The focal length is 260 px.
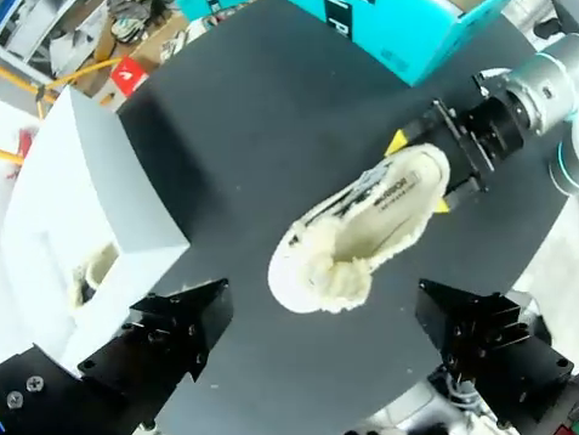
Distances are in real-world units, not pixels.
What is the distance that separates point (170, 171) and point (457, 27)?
1.377 ft

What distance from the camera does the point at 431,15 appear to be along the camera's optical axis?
0.567 feet

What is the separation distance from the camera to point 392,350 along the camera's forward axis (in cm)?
30.9

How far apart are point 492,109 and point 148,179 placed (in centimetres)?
47.3

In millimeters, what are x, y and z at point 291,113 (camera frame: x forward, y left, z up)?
(336, -1, 143)

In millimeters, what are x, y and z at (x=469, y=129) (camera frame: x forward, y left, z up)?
(235, -209, 101)

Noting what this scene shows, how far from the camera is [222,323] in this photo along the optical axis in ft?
0.322

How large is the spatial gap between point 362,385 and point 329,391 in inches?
1.93

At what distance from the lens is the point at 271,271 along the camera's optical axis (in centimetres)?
31.2

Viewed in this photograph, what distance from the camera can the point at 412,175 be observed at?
0.943 ft

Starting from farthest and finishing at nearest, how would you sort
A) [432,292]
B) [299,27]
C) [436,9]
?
[299,27], [436,9], [432,292]

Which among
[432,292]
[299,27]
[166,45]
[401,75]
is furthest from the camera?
[166,45]

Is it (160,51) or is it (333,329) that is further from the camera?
(160,51)

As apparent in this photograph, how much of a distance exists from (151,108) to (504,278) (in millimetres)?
640

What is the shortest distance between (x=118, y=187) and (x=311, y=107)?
0.909ft

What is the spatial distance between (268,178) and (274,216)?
0.170 ft

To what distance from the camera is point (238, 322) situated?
335 mm

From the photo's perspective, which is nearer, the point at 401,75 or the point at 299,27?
the point at 401,75

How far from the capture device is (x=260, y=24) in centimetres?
34.7

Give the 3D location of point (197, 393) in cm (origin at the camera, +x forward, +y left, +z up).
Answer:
(34.2, 16.6, -29.9)

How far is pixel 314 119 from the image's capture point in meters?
0.331

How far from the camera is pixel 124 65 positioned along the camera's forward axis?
1.015 m

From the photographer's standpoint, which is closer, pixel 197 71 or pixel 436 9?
pixel 436 9
